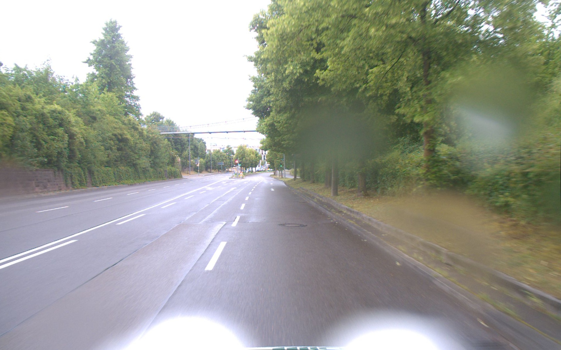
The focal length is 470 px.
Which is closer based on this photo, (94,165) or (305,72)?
(305,72)

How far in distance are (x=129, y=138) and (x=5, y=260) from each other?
3615 cm

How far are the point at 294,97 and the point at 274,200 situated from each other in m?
8.17

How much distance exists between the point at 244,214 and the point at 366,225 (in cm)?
568

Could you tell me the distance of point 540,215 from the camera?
27.1ft

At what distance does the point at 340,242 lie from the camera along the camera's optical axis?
10344mm

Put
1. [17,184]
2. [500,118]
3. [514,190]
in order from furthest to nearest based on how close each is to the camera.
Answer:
[500,118] → [17,184] → [514,190]

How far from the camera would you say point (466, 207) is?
37.0ft

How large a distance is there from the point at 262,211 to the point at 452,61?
9.78 metres

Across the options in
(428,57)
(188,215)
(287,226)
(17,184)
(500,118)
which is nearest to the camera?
(428,57)

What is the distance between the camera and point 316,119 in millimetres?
28940

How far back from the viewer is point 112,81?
6417 centimetres

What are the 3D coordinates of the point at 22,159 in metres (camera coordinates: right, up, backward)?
(-13.00, 0.60, -23.39)

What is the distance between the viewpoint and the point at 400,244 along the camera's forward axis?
8940 millimetres

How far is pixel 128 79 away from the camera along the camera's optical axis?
7150 cm

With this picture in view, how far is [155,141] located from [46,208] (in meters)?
38.9

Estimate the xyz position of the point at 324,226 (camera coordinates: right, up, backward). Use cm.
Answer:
(111, -148, -1342)

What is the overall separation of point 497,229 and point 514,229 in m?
0.32

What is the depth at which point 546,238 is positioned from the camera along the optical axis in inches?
283

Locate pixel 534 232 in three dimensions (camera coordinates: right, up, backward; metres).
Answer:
(4.04, -0.93, -7.64)

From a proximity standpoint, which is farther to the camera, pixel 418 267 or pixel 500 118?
pixel 500 118

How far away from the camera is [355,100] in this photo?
17523mm

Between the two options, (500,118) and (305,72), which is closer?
(305,72)
